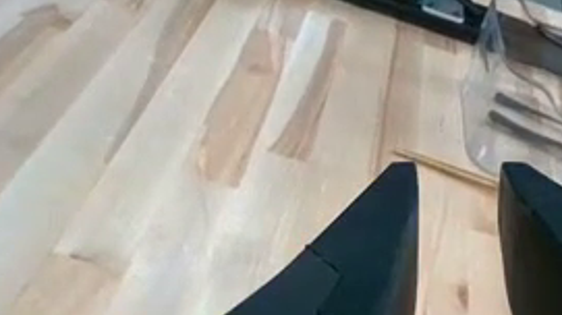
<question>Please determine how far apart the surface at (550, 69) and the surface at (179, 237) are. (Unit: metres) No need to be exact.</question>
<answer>My estimate is 0.50 metres.</answer>
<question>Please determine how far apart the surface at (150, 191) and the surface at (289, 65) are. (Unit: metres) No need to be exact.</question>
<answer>My estimate is 0.21 metres.</answer>
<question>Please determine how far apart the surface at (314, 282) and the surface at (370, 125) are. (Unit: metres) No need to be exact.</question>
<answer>My estimate is 0.53 metres.</answer>
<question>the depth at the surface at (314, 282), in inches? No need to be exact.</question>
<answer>That's 3 inches.</answer>
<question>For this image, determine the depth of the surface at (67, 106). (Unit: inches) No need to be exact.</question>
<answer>Looks like 21 inches.</answer>
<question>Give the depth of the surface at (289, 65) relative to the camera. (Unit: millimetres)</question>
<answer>Maybe 634 millimetres.</answer>
